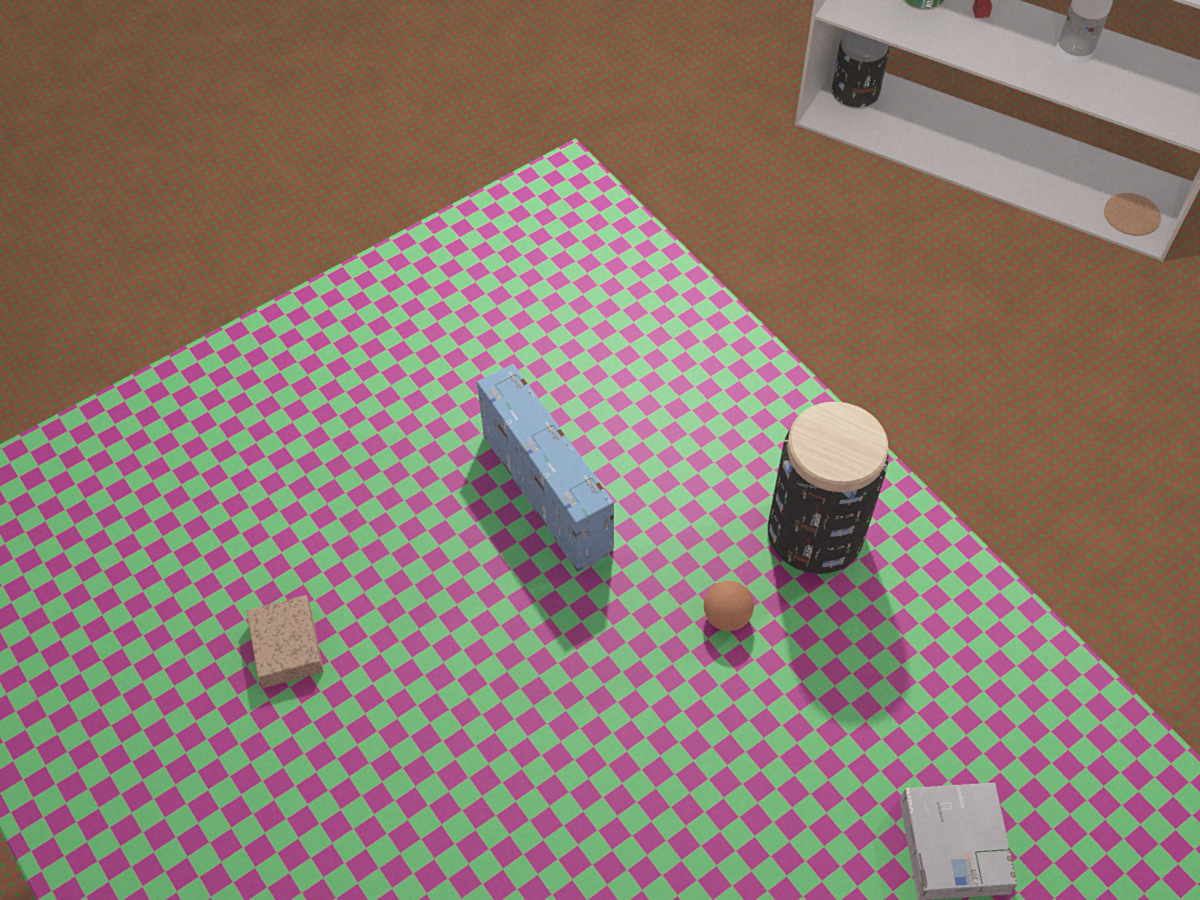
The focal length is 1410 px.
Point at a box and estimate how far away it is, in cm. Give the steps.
Pixel: (284, 641)
Endpoints: (276, 603), (292, 679)
Size in pixels = √((292 − 276)² + (679 − 603)²) = 78 px
Real size ≈ 6.8 cm
Depth = focal length × real size ÷ size in pixels = 1410 × 6.8 ÷ 78 = 122.9 cm
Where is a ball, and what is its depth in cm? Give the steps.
Pixel: (728, 605)
Endpoints: (711, 588), (746, 623)
Size in pixels = √((746 − 711)² + (623 − 588)²) = 49 px
Real size ≈ 4.2 cm
Depth = focal length × real size ÷ size in pixels = 1410 × 4.2 ÷ 49 = 120.9 cm
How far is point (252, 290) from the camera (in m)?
2.310
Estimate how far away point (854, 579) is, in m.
1.239
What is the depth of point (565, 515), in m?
1.188
